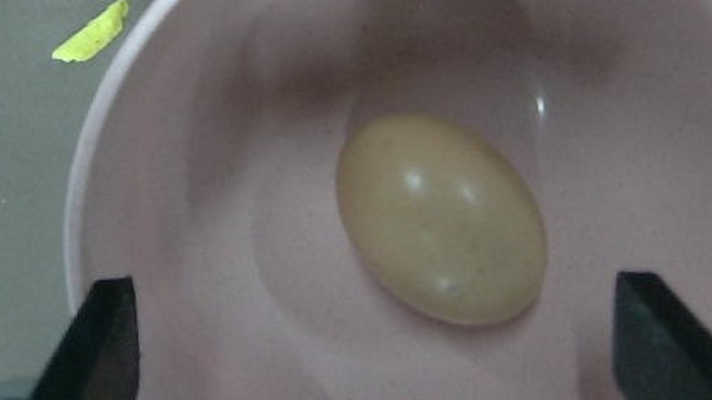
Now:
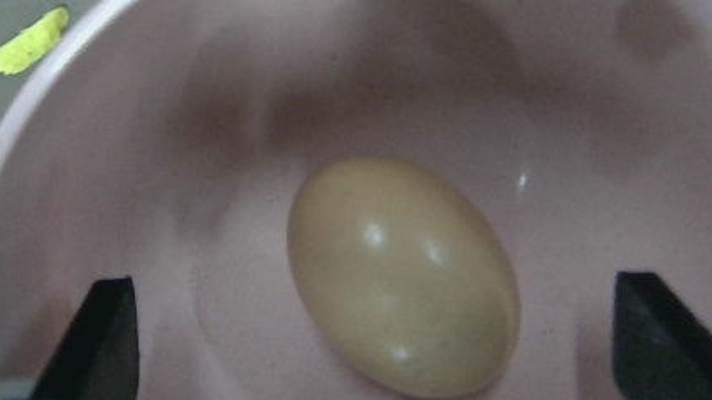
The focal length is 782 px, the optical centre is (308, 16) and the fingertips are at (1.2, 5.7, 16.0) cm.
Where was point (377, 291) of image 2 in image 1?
[418, 230]
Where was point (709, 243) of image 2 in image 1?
[711, 167]
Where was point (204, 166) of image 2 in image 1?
[260, 132]
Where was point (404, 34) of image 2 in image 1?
[425, 2]
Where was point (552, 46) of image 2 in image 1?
[558, 1]
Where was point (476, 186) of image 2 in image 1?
[500, 134]
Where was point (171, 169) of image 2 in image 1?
[231, 137]
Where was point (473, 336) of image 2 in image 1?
[505, 266]
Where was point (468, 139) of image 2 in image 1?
[490, 93]
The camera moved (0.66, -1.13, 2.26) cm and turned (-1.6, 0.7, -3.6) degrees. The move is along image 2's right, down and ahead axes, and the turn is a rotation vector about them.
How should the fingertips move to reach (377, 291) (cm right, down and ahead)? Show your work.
In image 1: (418, 230)
Lens distortion: small
With the camera's turn undone = (418, 230) rotated by (1.6, -0.7, 3.6) degrees = (395, 213)
Parallax in y = 213 - 291 = -78 px
Pixels from centre = 213 - 16 = 197 px
Depth = (focal length * move down - pixels from centre * move ahead) / parallax = (782 * (-1.13) - 197 * 2.26) / (-78) = (-883.66 - 445.22) / (-78) = -1328.88 / (-78) = 17.0 cm
Right of the camera = (x - centre x) * depth / focal length = (377 - 308) * 17.0 / 782 = 1.5 cm
Down from the camera = (y - centre y) * depth / focal length = (291 - 16) * 17.0 / 782 = 6.0 cm
Offset = (right, down, depth) - fingertips = (1.5, 6.0, 17.0) - (1.2, 5.7, 16.0) = (0.3, 0.3, 1.0) cm
Would closing now pinch that exact spot? maybe
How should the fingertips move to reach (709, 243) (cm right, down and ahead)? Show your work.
In image 1: (711, 167)
Lens distortion: small
With the camera's turn undone = (711, 167) rotated by (1.6, -0.7, 3.6) degrees = (687, 168)
Parallax in y = 168 - 243 = -75 px
Pixels from centre = 168 - 16 = 152 px
Depth = (focal length * move down - pixels from centre * move ahead) / parallax = (782 * (-1.13) - 152 * 2.26) / (-75) = (-883.66 - 343.52) / (-75) = -1227.18 / (-75) = 16.4 cm
Right of the camera = (x - centre x) * depth / focal length = (709 - 308) * 16.4 / 782 = 8.4 cm
Down from the camera = (y - centre y) * depth / focal length = (243 - 16) * 16.4 / 782 = 4.8 cm
Offset = (right, down, depth) - fingertips = (8.4, 4.8, 16.4) - (1.2, 5.7, 16.0) = (7.2, -0.9, 0.4) cm
Would closing now pinch that exact spot? no
